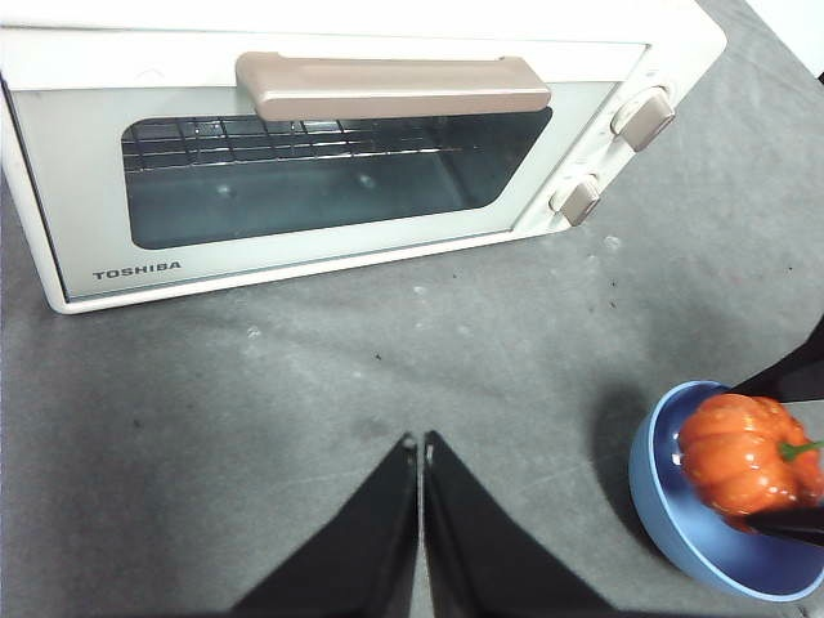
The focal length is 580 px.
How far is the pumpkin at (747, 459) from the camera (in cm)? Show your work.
Physical size ≈ 7.2 cm
Endpoints: (696, 492), (800, 425)
Apparent size = √((800 - 696)² + (492 - 425)²) = 124 px
Depth = focal length × physical size / apparent size = 580 × 7.2 / 124 = 33.7 cm
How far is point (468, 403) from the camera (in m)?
0.39
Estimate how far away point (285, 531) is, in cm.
31.2
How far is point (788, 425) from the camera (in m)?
0.34
